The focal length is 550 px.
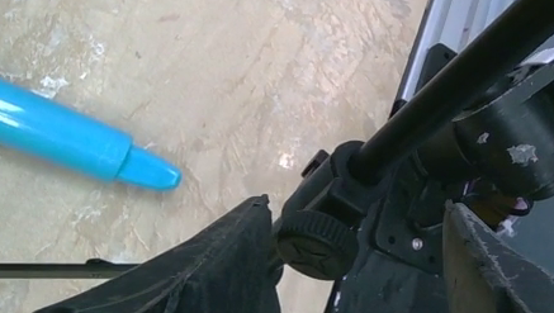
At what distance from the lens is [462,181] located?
42.9 centimetres

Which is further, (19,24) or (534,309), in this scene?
(19,24)

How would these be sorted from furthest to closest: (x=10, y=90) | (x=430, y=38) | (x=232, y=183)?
(x=430, y=38), (x=232, y=183), (x=10, y=90)

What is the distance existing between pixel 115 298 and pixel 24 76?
306 mm

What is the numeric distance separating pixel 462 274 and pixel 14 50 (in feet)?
1.12

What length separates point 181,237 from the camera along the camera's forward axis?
1.224ft

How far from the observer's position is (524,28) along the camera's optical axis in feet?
0.31

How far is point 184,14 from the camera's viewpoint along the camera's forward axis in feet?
1.33

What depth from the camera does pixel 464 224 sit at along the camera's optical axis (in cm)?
11.9

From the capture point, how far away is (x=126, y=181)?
13.72 inches

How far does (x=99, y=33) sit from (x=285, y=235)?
0.28 meters

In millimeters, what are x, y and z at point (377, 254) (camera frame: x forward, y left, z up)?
(417, -78, -75)

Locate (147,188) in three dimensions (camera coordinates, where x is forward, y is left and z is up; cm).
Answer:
(35.4, 7.6, -1.9)

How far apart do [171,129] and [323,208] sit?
25.8 cm

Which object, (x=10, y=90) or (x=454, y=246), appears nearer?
(x=454, y=246)

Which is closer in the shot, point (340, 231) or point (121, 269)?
point (340, 231)

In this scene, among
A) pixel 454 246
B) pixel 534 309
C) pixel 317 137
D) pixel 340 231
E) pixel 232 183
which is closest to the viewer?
pixel 534 309

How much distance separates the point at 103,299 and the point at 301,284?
1.037ft

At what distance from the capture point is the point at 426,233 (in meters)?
0.43

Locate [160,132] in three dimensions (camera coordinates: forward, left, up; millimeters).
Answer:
(382, 74, 16)

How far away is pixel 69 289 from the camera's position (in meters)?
0.34

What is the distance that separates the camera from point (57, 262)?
346 mm

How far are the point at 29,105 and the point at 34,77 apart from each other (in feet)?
0.13
